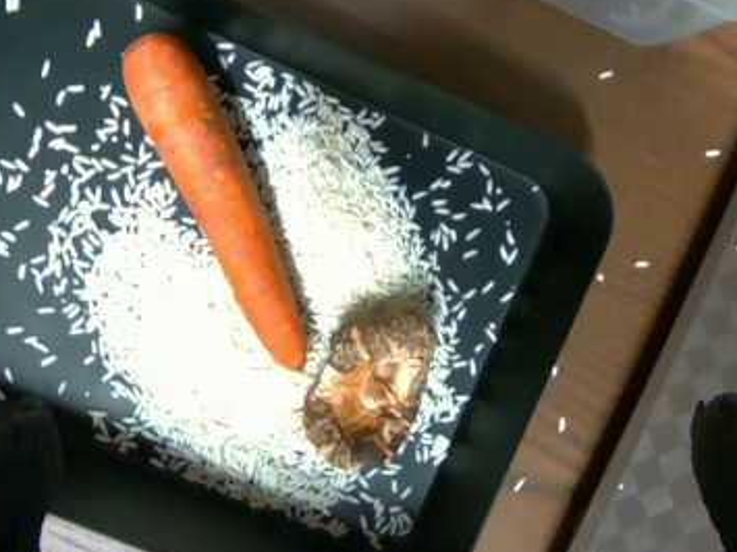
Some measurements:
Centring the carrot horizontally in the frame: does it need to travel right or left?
Right
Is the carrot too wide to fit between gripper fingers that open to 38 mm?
No
